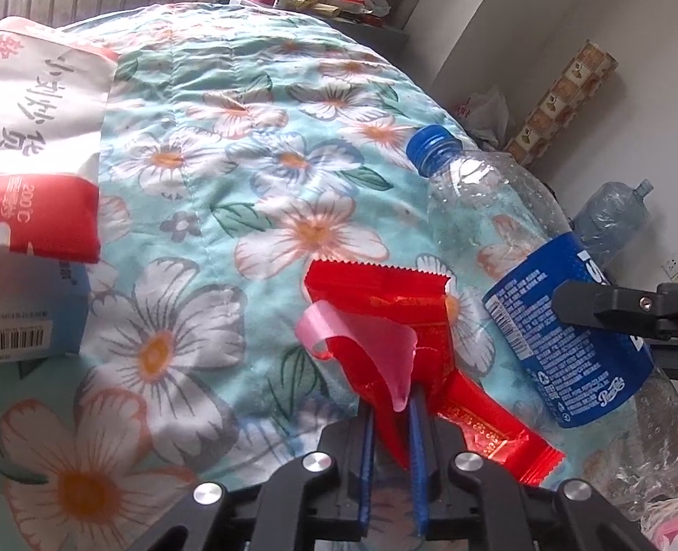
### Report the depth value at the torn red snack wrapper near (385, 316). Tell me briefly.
Roughly 0.111 m.

